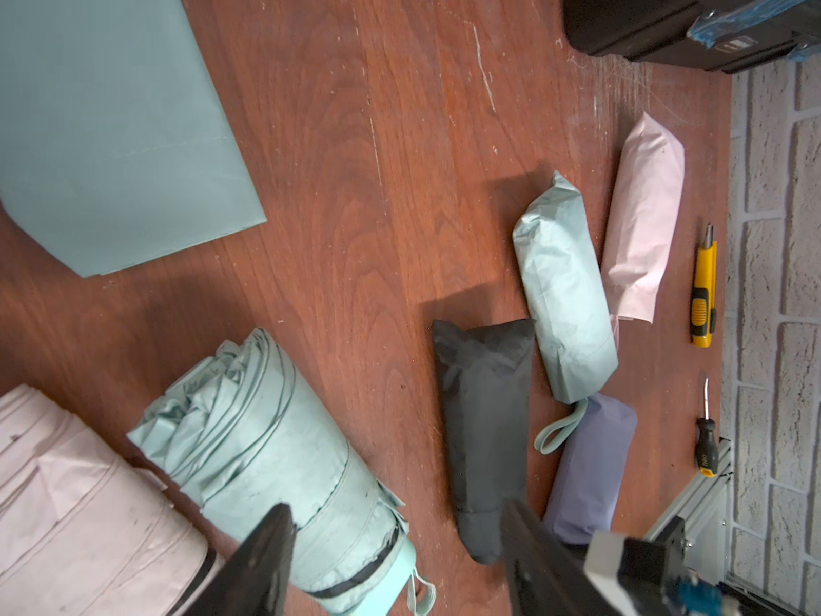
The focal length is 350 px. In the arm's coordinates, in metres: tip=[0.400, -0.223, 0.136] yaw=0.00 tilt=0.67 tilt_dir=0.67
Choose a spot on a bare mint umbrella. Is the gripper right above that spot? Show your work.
Bare mint umbrella: pixel (278, 453)
Going straight down, the gripper lands at: (314, 423)
Error right in the picture ≈ -0.018 m
Error up in the picture ≈ -0.006 m
Picture right, in the arm's axes = (cos(yaw), sin(yaw)) = (cos(0.00), sin(0.00)) = (1.000, 0.000)
Picture up, in the arm's axes = (-sin(yaw), cos(yaw)) = (0.000, 1.000)
Move = error right * picture right + error up * picture up = -0.018 * (1.000, 0.000) + (-0.006) * (0.000, 1.000) = (-0.018, -0.006) m
Goal = tip + move = (0.400, -0.223) + (-0.018, -0.006) = (0.382, -0.229) m
Length of the move = sqrt((-0.018)^2 + (-0.006)^2) = 0.019 m
Lined up (within 0.02 m)? 0.019 < 0.02, so yes
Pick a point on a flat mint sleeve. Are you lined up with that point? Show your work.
Flat mint sleeve: pixel (86, 127)
Going straight down, the gripper lands at: (314, 423)
Error right in the picture ≈ -0.078 m
Error up in the picture ≈ 0.117 m
Picture right, in the arm's axes = (cos(yaw), sin(yaw)) = (cos(0.00), sin(0.00)) = (1.000, 0.000)
Picture up, in the arm's axes = (-sin(yaw), cos(yaw)) = (0.000, 1.000)
Move = error right * picture right + error up * picture up = -0.078 * (1.000, 0.000) + 0.117 * (0.000, 1.000) = (-0.078, 0.117) m
Goal = tip + move = (0.400, -0.223) + (-0.078, 0.117) = (0.322, -0.106) m
Length of the move = sqrt((-0.078)^2 + 0.117^2) = 0.141 m
Lined up (within 0.02 m)? 0.141 >= 0.02, so no
